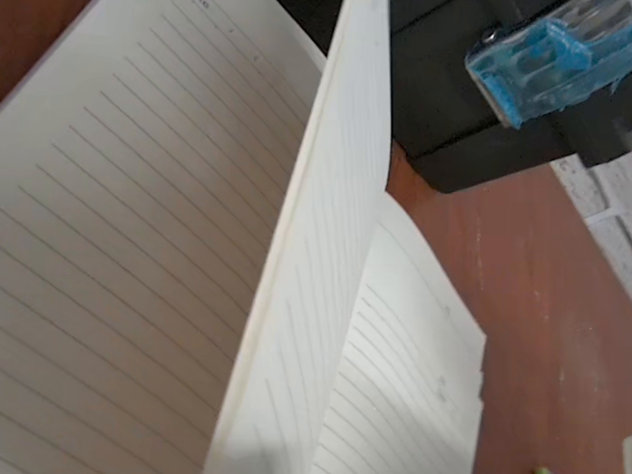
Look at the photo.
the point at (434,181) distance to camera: 38 cm.
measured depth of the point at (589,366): 53 cm.
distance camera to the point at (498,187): 47 cm.
